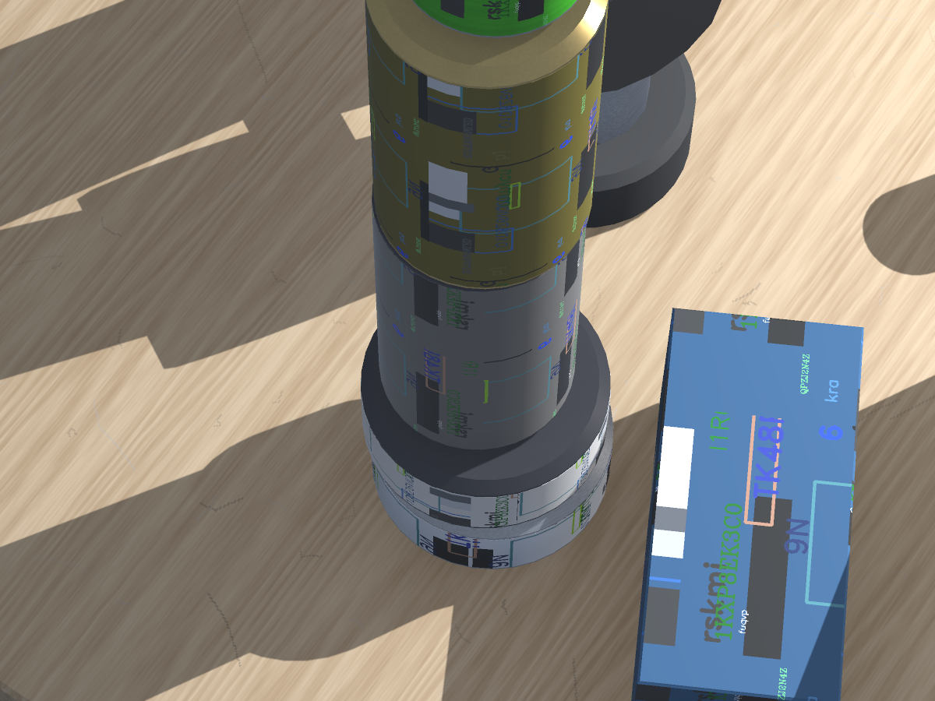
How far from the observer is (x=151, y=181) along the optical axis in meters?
1.17

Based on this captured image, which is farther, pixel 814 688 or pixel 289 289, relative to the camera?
pixel 289 289

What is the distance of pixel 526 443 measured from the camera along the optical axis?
3.416 ft

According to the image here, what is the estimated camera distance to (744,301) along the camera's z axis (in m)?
1.15

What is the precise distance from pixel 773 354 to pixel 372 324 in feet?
0.54

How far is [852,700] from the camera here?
1.07 metres

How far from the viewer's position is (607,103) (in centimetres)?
111.0

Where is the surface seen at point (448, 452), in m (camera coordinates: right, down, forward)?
(-0.006, 0.034, 1.039)

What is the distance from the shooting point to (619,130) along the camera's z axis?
113.3cm

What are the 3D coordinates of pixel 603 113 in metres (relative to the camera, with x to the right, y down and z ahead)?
(0.049, -0.085, 1.116)

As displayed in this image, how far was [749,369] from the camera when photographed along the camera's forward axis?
1049 millimetres

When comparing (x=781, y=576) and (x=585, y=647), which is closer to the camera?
(x=781, y=576)

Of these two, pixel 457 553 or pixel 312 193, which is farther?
pixel 312 193

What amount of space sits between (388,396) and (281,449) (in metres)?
0.09

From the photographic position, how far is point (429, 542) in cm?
108.6

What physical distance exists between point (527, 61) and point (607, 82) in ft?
0.83

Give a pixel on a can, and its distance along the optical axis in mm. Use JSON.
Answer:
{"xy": [483, 141], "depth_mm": 848}

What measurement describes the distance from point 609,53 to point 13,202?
24.6cm
